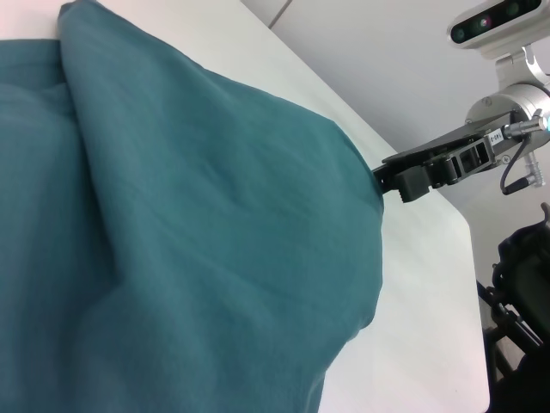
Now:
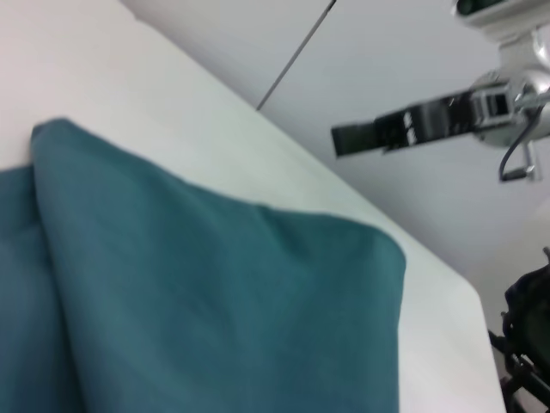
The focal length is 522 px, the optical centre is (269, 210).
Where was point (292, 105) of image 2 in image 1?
[304, 27]
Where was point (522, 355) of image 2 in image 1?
[508, 305]
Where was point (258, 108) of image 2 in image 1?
[269, 27]
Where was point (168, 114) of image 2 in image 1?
[181, 17]
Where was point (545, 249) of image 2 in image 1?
[543, 205]
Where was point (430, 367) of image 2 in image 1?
[416, 271]
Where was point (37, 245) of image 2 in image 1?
[62, 102]
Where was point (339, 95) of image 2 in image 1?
[352, 19]
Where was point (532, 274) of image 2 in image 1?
[527, 229]
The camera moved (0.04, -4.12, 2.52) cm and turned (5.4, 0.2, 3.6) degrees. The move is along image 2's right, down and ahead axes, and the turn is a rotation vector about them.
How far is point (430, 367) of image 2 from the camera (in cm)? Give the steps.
In image 1: (416, 271)
Lens distortion: small
With the camera's turn undone = (416, 271) rotated by (-5.4, -0.2, -3.6) degrees = (421, 312)
Parallax in y = 312 - 367 = -55 px
Pixels from centre = 312 - 210 = 102 px
Depth = (focal length × move down - pixels from centre × move ahead) / parallax = (522 × (-4.12) - 102 × 2.52) / (-55) = (-2150.64 - 257.04) / (-55) = -2407.68 / (-55) = 43.8 cm
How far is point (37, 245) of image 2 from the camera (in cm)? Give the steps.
In image 1: (62, 102)
Lens distortion: small
With the camera's turn undone = (62, 102) rotated by (-5.4, -0.2, -3.6) degrees = (58, 165)
Parallax in y = 165 - 245 = -80 px
Pixels from centre = 165 - 210 = -45 px
Depth = (focal length × move down - pixels from centre × move ahead) / parallax = (522 × (-4.12) - (-45) × 2.52) / (-80) = (-2150.64 - (-113.4)) / (-80) = -2037.24 / (-80) = 25.5 cm
